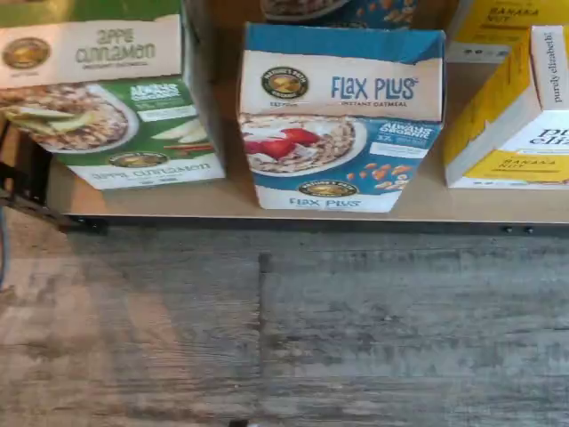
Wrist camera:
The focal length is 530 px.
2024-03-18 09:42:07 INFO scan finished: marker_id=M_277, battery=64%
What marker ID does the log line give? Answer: M_277
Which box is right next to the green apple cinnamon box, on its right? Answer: The blue and white Flax Plus oatmeal box is next to it.
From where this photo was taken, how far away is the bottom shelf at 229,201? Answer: It's about 524 mm away.
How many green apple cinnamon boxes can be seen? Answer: One
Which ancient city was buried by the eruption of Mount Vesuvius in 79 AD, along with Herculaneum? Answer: Pompeii was buried by that eruption.
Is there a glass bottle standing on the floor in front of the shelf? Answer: No, there is no bottle on the floor.
